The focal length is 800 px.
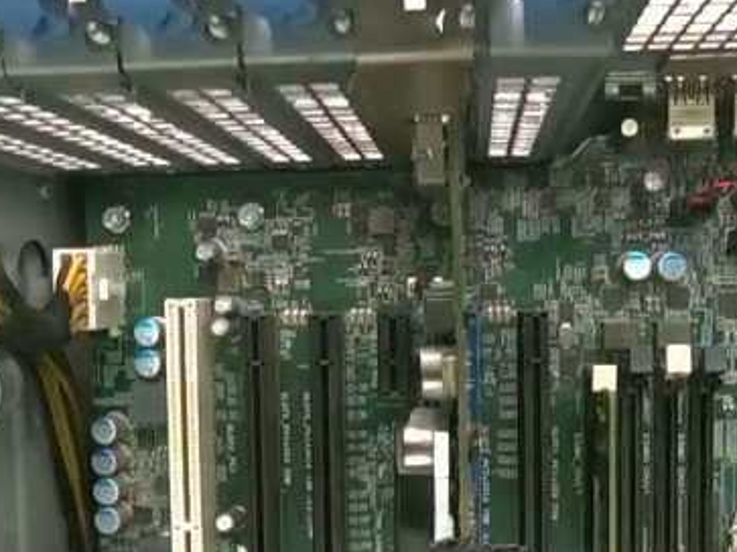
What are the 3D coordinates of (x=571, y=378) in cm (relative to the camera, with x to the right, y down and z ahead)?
(6.0, 3.0, 23.1)

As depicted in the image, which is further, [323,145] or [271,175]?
[271,175]

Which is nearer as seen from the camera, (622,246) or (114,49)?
(114,49)

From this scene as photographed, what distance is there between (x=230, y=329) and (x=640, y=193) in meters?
0.126

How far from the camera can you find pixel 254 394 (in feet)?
0.792

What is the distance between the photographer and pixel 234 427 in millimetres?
244

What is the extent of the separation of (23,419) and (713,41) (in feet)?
0.678

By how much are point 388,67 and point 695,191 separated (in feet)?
0.427

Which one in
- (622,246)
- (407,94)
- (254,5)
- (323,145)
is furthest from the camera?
(622,246)

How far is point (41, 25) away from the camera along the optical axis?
13.2cm

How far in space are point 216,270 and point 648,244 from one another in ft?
0.423

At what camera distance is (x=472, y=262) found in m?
0.236

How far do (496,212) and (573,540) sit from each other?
0.100 metres

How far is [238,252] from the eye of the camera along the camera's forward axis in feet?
0.804

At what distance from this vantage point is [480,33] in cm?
13.0

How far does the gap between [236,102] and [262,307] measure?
3.68 inches

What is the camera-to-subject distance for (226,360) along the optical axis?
0.801 feet

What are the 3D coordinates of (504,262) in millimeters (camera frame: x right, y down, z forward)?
(40, -4, 235)

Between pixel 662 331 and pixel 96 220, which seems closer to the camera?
pixel 662 331

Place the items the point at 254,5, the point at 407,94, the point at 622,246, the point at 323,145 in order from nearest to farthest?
the point at 254,5 < the point at 407,94 < the point at 323,145 < the point at 622,246

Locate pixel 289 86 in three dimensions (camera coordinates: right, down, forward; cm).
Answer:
(-1.4, -3.4, 14.9)

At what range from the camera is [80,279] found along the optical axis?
22.5 centimetres

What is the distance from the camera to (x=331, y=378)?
238 millimetres
